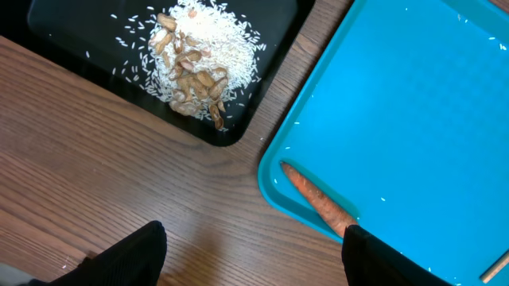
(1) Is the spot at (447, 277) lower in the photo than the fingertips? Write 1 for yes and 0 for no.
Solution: 1.
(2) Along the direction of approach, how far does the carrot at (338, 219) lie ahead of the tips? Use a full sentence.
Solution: To be level with the carrot at (338, 219), the gripper must still advance 155 mm.
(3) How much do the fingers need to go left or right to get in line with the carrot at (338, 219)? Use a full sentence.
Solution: Measured sideways from the fingers, the position of the carrot at (338, 219) is 95 mm to the right.
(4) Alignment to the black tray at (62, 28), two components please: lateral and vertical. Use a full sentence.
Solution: You point straight at the black tray at (62, 28) after moving 204 mm to the left and 63 mm up.
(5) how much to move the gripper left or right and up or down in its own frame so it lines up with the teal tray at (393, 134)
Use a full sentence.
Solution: In the tool frame, pointing the fingers straight at the teal tray at (393, 134) calls for a shift of 161 mm to the right and 51 mm down.
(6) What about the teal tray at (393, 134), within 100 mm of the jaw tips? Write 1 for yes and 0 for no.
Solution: 0
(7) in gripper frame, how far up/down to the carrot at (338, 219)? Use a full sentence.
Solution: In the end effector's frame, the vertical correction needed to align with the carrot at (338, 219) is 135 mm down.
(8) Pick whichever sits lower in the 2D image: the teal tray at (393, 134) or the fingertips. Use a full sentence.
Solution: In the 2D image, the fingertips appear lower than the teal tray at (393, 134).
